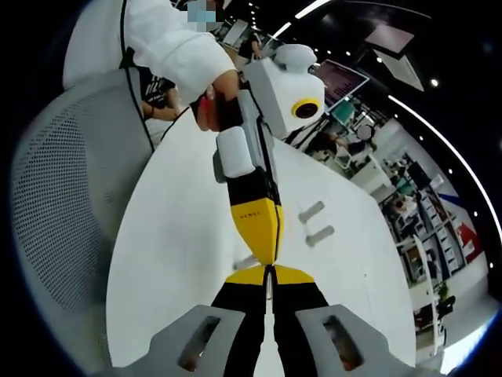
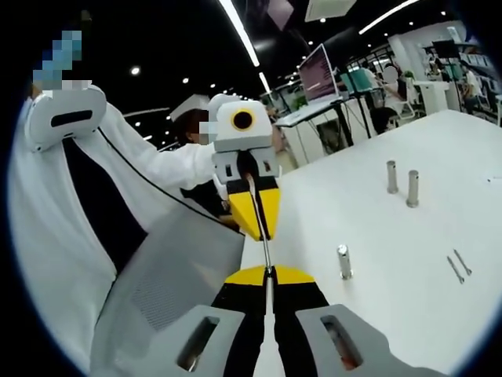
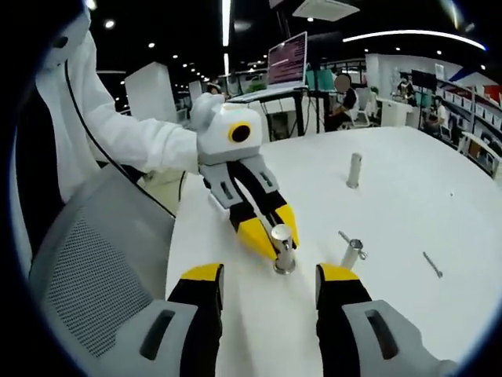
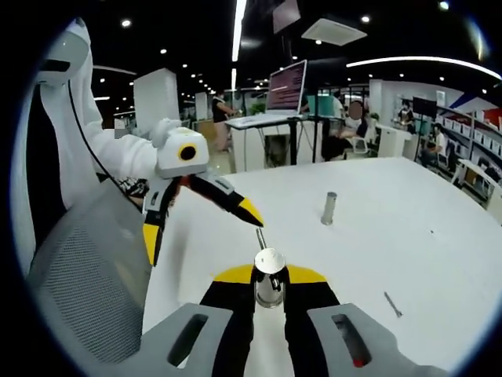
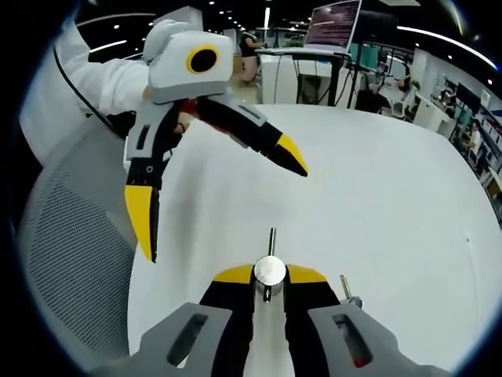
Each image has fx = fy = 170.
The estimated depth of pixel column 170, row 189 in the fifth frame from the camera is 22.1 centimetres.
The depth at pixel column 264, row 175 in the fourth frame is 54.6 centimetres.
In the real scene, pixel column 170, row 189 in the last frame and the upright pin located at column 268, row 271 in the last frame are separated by 19.7 centimetres, point to point.
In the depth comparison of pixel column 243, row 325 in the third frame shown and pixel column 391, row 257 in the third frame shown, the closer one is pixel column 243, row 325 in the third frame shown.
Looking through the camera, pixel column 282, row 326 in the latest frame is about 11.2 centimetres away.
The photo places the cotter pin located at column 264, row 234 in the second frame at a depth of 12.8 centimetres.
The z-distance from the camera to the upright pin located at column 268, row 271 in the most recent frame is 9.7 centimetres.
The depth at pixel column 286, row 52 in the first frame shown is 10.5 centimetres.
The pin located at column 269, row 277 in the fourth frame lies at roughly 9.5 centimetres from the camera.
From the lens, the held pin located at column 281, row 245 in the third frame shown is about 14.9 centimetres away.
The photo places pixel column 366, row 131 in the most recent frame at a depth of 33.6 centimetres.
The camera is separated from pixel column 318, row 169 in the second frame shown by 51.0 centimetres.
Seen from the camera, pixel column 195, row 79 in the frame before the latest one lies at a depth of 428.0 centimetres.
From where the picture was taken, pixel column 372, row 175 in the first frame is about 300.0 centimetres away.
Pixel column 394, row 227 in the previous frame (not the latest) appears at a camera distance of 27.3 centimetres.
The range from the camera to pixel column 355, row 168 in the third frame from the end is 26.5 centimetres.
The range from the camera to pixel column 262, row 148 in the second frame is 21.3 centimetres.
